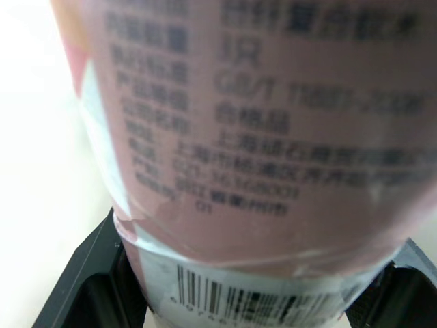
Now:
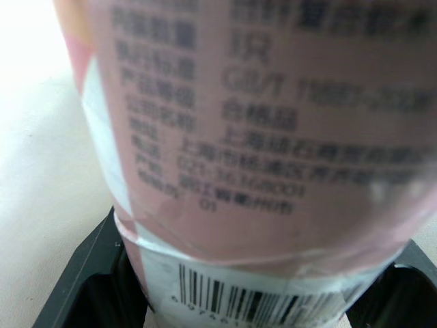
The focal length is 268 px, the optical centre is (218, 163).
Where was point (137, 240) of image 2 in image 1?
on the gripper
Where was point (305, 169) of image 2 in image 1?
moved
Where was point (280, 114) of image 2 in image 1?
moved
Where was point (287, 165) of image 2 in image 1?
moved
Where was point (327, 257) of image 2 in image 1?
moved
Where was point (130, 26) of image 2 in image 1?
moved
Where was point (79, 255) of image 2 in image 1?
on the gripper
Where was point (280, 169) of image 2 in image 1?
moved
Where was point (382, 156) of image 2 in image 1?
moved
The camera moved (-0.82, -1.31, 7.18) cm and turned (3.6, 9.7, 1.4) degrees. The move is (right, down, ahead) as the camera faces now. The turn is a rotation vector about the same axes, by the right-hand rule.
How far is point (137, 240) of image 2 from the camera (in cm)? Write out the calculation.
Match in image 1: it moves with the camera, so can't triangulate
Depth by eye ≈ 5.6 cm
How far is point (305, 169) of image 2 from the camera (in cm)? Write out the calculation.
Match in image 1: it moved, so can't triangulate
Depth by eye ≈ 4.3 cm
